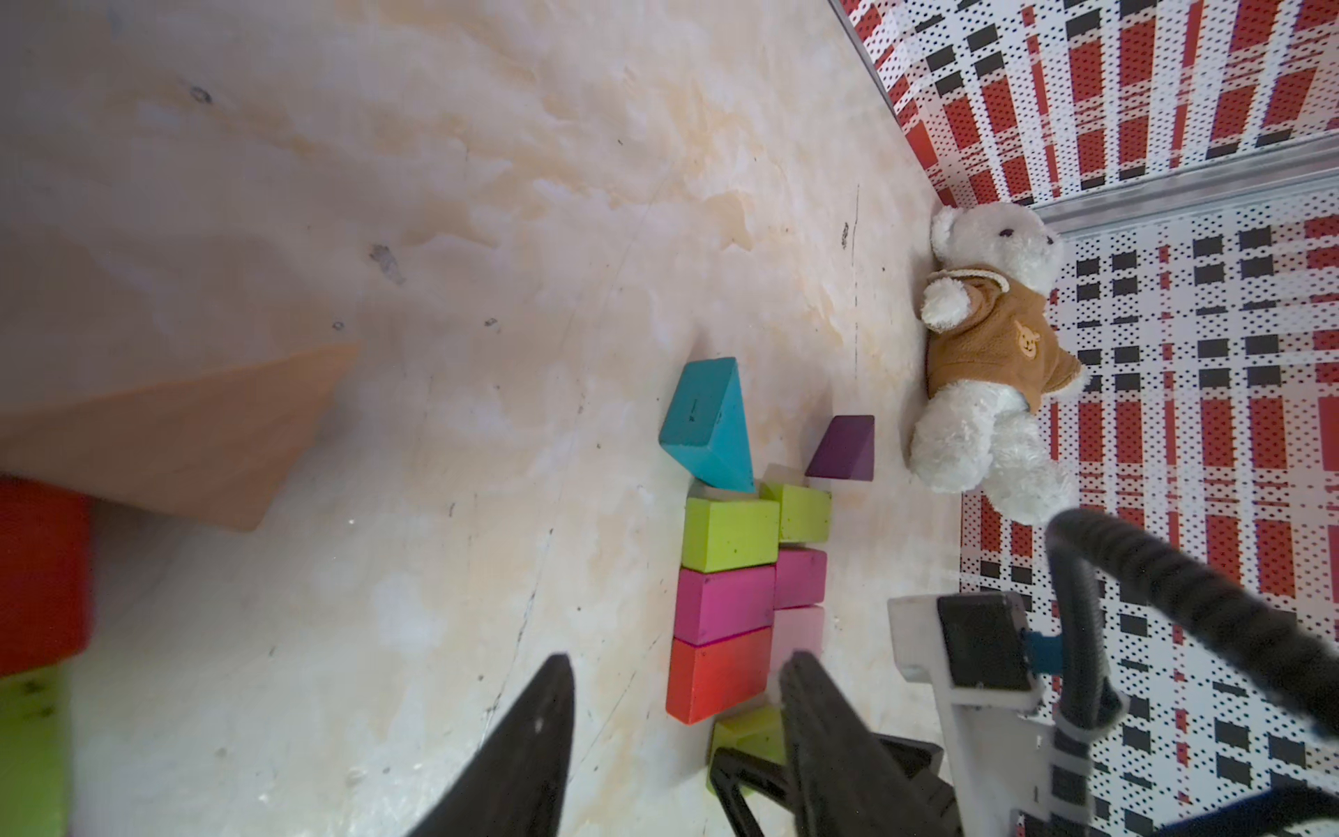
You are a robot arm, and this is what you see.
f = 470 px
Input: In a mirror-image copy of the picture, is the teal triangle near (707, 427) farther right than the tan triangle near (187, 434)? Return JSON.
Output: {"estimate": "no"}
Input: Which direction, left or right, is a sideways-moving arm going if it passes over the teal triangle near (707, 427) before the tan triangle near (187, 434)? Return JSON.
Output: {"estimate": "left"}
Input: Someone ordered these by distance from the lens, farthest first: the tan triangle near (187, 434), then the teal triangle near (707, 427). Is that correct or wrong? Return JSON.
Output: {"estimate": "wrong"}
